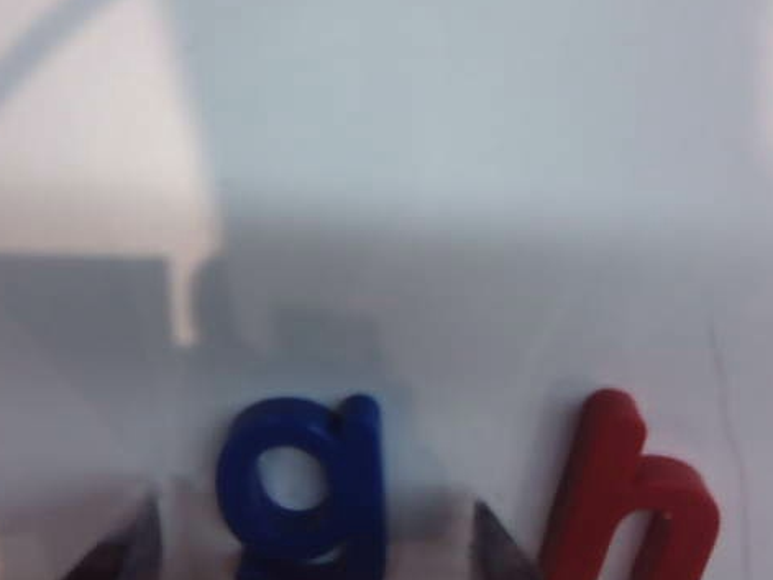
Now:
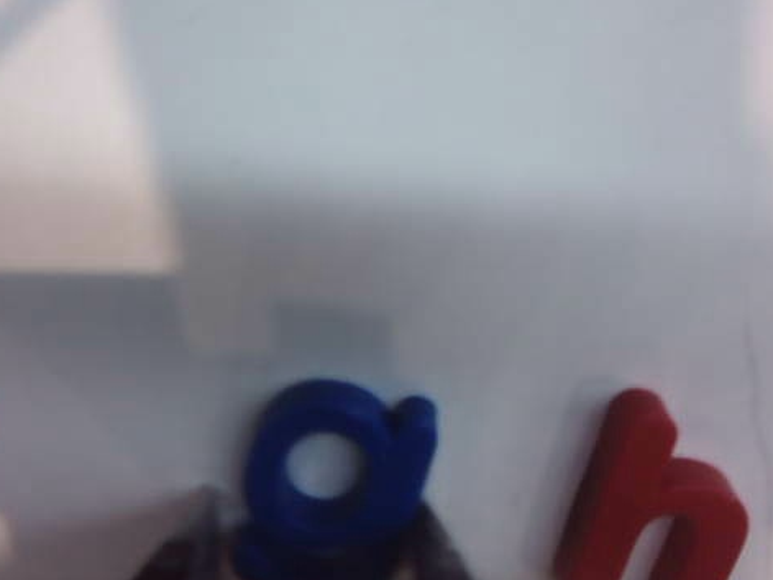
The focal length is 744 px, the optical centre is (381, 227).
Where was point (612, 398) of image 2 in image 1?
[586, 398]
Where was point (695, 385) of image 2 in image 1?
[664, 385]
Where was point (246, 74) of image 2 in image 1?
[232, 98]
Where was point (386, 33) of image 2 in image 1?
[359, 58]
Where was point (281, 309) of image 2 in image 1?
[269, 317]
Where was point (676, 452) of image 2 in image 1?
[647, 449]
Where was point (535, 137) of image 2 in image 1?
[502, 151]
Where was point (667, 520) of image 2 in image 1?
[643, 516]
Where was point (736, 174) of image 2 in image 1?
[692, 183]
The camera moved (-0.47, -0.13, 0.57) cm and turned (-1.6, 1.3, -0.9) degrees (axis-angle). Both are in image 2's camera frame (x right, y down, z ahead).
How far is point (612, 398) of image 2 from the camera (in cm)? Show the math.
In image 1: (586, 398)
Lens distortion: small
Corrected for the turn = (586, 398) rotated by (1.6, -1.3, 0.9) degrees = (564, 378)
Shift in x = 564 - 612 = -48 px
Pixels from centre = 564 - 381 = 183 px
Depth = (focal length * move right - pixels from centre * move ahead) / shift = (744 * (-0.47) - 183 * 0.57) / (-48) = (-349.68 - 104.31) / (-48) = -453.99 / (-48) = 9.5 cm
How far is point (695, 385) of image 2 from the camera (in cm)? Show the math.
In image 1: (664, 385)
Lens distortion: small
Corrected for the turn = (664, 385) rotated by (1.6, -1.3, 0.9) degrees = (641, 366)
Shift in x = 641 - 695 = -54 px
Pixels from centre = 641 - 381 = 260 px
Depth = (focal length * move right - pixels from centre * move ahead) / shift = (744 * (-0.47) - 260 * 0.57) / (-54) = (-349.68 - 148.2) / (-54) = -497.88 / (-54) = 9.2 cm
